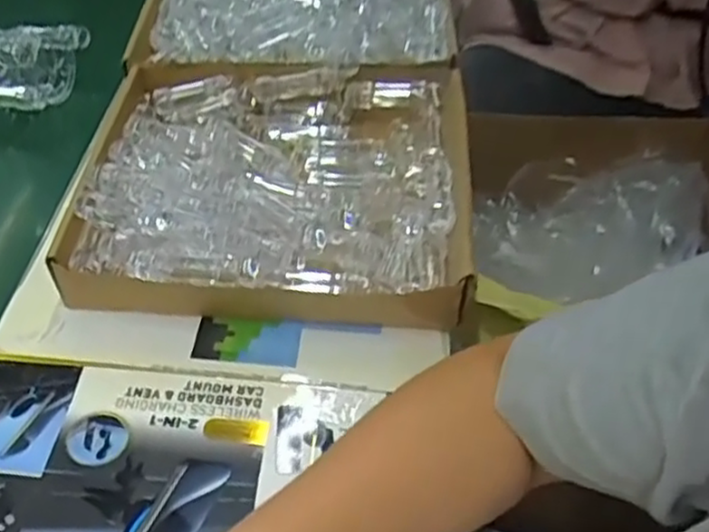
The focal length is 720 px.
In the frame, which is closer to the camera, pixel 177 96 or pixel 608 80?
pixel 177 96

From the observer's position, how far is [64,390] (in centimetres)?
48.4

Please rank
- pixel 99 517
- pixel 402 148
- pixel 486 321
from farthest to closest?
pixel 486 321 > pixel 402 148 > pixel 99 517

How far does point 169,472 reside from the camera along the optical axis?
1.456ft

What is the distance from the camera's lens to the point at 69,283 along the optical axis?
19.92 inches

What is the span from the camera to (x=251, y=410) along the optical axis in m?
0.481

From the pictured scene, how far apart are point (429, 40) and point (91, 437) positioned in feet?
1.524

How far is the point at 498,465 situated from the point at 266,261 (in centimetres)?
22.1

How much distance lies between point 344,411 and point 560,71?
2.022ft

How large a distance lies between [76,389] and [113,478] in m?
0.080

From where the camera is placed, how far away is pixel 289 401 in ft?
1.604

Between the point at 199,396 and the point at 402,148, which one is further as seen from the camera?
the point at 402,148

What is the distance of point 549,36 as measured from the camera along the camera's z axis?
3.057 feet

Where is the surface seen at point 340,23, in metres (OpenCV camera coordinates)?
(-0.015, -0.234, 0.709)

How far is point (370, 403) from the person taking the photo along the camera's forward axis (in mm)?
491

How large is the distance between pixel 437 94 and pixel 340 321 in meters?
0.259

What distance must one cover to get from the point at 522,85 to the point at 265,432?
649 mm

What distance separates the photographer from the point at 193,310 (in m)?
0.524

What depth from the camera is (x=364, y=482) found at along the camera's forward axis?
377 mm

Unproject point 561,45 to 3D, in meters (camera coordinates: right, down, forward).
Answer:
(0.247, -0.266, 0.926)

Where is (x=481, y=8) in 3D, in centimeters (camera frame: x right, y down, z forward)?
(16.0, -33.1, 97.4)

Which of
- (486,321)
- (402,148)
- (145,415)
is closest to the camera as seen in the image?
(145,415)

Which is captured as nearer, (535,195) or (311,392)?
(311,392)
